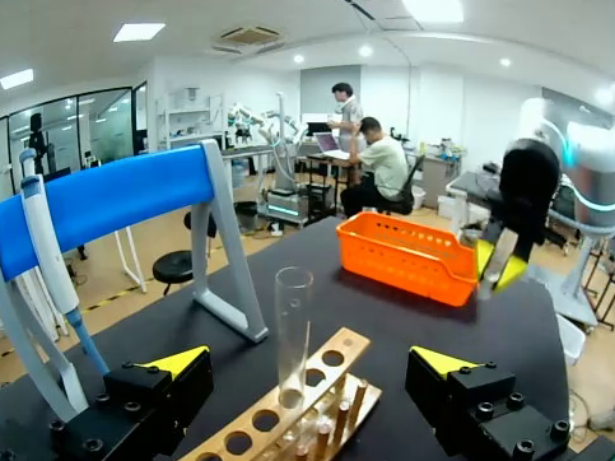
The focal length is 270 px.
**Question:** Between the upright test tube at <292, 330> and pixel <409, 110>, what's the distance?
**Answer:** Roughly 5.58 m.

**Question:** Along the viewing direction, how far away is the upright test tube at <292, 330>?
**Answer:** Roughly 0.15 m from the viewpoint.

**Question:** For the log: distance between pixel <422, 220> and pixel <461, 96>?
**Answer:** About 2.76 m, straight-line.

**Question:** What's the range from the camera to pixel <324, 316>?
**Answer:** Maybe 0.42 m.

**Question:** Tell me which of pixel <409, 110> and pixel <183, 275> is more distant from the lens.
**Answer:** Farther: pixel <409, 110>

**Question:** please estimate depth for pixel <422, 220>
**Answer:** 3.19 m or so.

